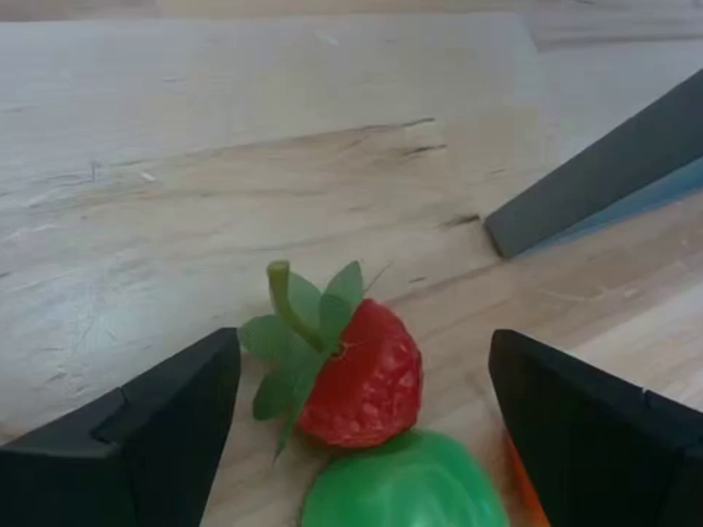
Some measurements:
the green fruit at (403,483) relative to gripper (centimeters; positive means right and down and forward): (+0.5, +1.9, -2.1)
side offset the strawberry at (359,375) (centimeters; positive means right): -0.4
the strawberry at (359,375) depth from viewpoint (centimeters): 9.3
